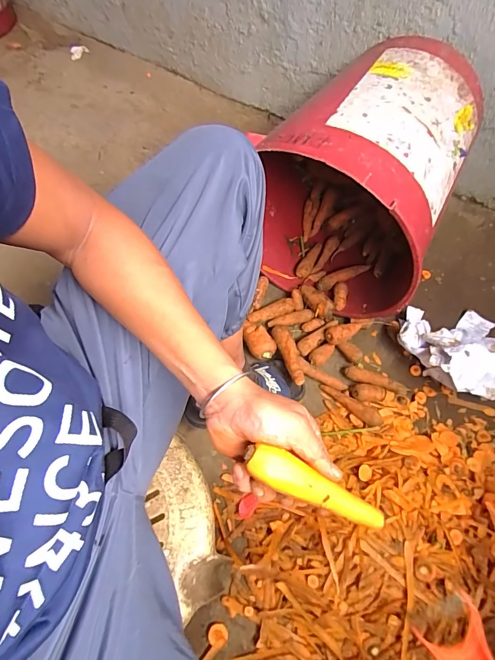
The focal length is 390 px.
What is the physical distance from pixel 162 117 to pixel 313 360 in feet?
3.589

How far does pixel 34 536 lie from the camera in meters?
0.253

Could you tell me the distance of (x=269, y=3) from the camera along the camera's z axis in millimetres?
1126

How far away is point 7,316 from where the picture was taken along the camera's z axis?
266mm

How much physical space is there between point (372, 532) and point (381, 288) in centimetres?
53.2

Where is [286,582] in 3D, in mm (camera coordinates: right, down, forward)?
(68, 438, 704)

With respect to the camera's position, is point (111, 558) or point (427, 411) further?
point (427, 411)

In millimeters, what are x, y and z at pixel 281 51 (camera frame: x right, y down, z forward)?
(102, -853, 1184)

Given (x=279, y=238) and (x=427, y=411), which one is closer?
(x=427, y=411)

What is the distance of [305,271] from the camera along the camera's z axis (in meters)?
1.008

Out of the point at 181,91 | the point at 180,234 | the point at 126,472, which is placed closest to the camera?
the point at 126,472

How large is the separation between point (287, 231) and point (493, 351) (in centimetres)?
56.0

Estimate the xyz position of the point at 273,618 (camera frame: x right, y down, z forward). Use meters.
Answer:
(0.045, 0.498, 0.701)

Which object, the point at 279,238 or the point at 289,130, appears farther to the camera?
the point at 279,238

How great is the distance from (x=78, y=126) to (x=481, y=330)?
149.0 centimetres

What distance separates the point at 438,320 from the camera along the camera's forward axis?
983mm

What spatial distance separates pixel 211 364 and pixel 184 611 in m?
0.315

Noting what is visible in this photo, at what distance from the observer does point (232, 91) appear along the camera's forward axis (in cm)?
141.2

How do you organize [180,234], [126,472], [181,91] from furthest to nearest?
1. [181,91]
2. [180,234]
3. [126,472]

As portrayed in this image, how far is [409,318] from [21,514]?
34.88 inches

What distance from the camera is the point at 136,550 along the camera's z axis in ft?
1.297

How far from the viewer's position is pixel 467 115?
857 mm

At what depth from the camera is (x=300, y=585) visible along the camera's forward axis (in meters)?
0.694
